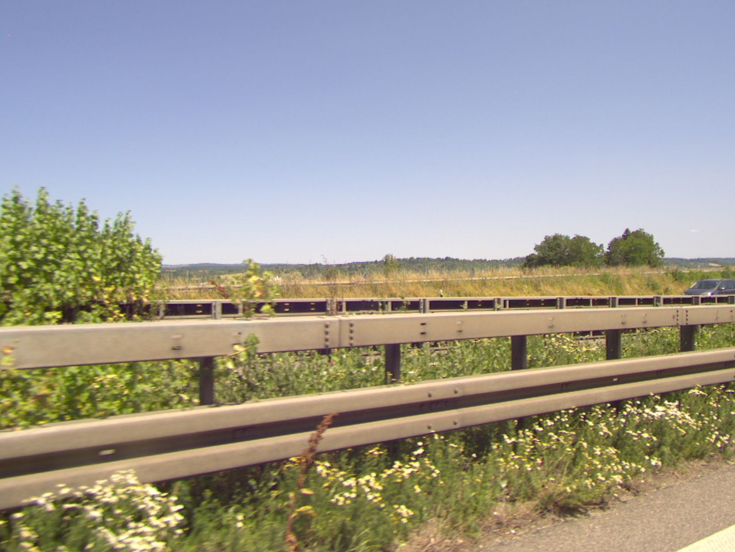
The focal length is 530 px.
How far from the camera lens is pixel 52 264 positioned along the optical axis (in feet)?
13.6

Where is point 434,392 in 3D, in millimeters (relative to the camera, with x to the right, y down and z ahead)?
(422, 710, 3424)

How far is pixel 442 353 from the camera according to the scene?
17.6 feet

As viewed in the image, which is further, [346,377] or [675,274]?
[675,274]

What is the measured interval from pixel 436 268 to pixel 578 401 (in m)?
31.3

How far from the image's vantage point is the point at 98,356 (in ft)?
8.15

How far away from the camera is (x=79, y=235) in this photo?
4.34 metres

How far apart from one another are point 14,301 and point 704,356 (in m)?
5.98

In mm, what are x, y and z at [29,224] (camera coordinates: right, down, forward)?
(-2739, -405, 4078)

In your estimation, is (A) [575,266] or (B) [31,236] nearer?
(B) [31,236]

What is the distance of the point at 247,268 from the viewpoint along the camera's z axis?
2.95 metres

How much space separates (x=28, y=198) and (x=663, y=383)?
561 centimetres

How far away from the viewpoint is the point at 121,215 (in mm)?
4677

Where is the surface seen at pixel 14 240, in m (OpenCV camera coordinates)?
(-2.76, -0.27, 3.93)

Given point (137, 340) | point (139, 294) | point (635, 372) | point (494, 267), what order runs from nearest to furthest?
point (137, 340)
point (139, 294)
point (635, 372)
point (494, 267)

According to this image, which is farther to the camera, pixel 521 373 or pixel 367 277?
pixel 367 277

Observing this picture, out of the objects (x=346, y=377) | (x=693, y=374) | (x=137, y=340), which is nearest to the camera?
(x=137, y=340)

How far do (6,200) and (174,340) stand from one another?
254 centimetres

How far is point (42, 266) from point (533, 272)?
40.3 metres

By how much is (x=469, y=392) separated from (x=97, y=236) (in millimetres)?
3327

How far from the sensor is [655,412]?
4200mm

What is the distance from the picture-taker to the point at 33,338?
2316 mm

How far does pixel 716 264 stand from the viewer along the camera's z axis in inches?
2279
